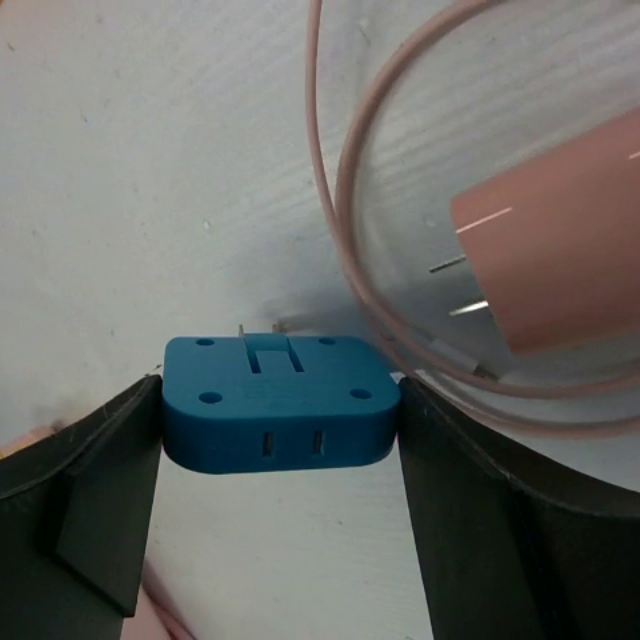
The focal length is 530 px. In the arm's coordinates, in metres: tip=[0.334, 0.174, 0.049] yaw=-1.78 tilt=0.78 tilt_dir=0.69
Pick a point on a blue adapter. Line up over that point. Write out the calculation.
Blue adapter: at (279, 414)
Going straight down, the gripper lands at: (281, 391)
Gap right in the image ≈ 0.016 m
Gap up in the image ≈ 0.010 m (measured in the arm's xy plane; from this camera angle, the point appears below the landing spot)
Image right, in the arm's axes = (cos(yaw), sin(yaw)) = (cos(-1.78), sin(-1.78)) = (-0.208, -0.978)
Image up, in the arm's axes = (-sin(yaw), cos(yaw)) = (0.978, -0.208)
Move = gap right × image right + gap up × image up = 0.016 × (-0.208, -0.978) + 0.010 × (0.978, -0.208) = (0.006, -0.018) m
Target = tip + move = (0.334, 0.174) + (0.006, -0.018) = (0.340, 0.156) m
Distance to move = √(0.006² + (-0.018)²) = 0.019 m
Lined up to begin with (within 0.02 m)? 0.019 < 0.02, so yes
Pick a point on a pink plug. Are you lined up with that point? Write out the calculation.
Pink plug: at (583, 227)
Going straight down, the gripper lands at: (281, 391)
Gap right in the image ≈ 0.064 m
Gap up in the image ≈ 0.054 m
Image right, in the arm's axes = (cos(yaw), sin(yaw)) = (cos(-1.78), sin(-1.78)) = (-0.208, -0.978)
Image up, in the arm's axes = (-sin(yaw), cos(yaw)) = (0.978, -0.208)
Move = gap right × image right + gap up × image up = 0.064 × (-0.208, -0.978) + 0.054 × (0.978, -0.208) = (0.040, -0.074) m
Target = tip + move = (0.334, 0.174) + (0.040, -0.074) = (0.374, 0.100) m
Distance to move = √(0.040² + (-0.074)²) = 0.084 m
Lined up (within 0.02 m)? 0.084 ≥ 0.02, so no
